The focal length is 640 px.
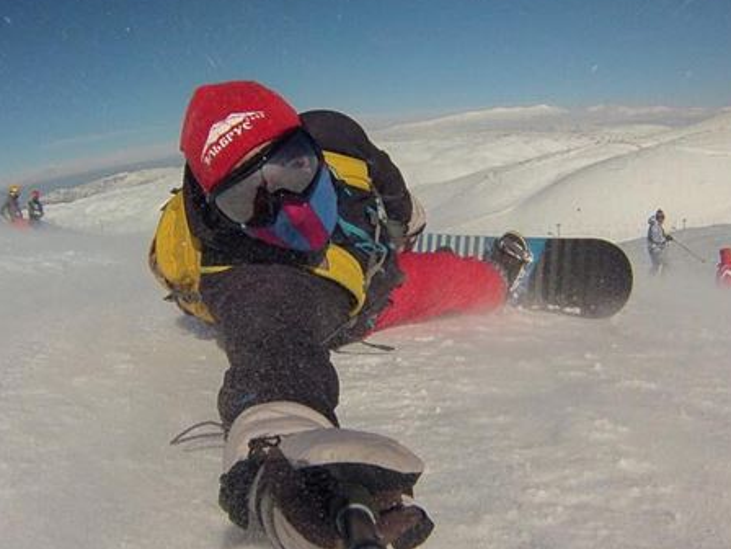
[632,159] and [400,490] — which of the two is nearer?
[400,490]

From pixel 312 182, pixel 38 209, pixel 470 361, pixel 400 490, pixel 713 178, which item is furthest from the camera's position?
pixel 713 178

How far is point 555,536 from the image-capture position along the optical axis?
45.2 inches

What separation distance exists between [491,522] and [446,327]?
5.42 feet

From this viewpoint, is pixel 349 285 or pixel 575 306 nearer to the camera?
pixel 349 285

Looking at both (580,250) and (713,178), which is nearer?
(580,250)

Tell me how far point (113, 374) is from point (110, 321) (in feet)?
2.28

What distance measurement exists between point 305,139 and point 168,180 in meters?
45.7

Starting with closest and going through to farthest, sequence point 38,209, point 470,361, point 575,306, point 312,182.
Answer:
point 312,182 → point 470,361 → point 575,306 → point 38,209

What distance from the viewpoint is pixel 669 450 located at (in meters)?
1.49

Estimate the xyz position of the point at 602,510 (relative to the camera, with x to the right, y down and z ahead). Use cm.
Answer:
(45, 45, 124)

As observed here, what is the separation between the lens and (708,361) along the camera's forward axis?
223cm

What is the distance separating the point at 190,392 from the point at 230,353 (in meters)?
0.56

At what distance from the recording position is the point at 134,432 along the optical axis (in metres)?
1.63

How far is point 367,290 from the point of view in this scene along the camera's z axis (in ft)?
7.74

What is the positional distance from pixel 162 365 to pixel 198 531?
3.56 feet

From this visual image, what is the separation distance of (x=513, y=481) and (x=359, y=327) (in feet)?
3.78

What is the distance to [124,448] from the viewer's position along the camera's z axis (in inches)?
60.4

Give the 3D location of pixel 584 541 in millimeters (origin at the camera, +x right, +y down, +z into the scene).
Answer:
(382, 469, 1130)

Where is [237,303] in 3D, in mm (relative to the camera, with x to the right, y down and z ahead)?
(-344, 77, 1672)

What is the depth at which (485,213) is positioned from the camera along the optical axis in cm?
2617

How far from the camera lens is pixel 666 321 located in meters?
3.03

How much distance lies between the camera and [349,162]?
2552mm
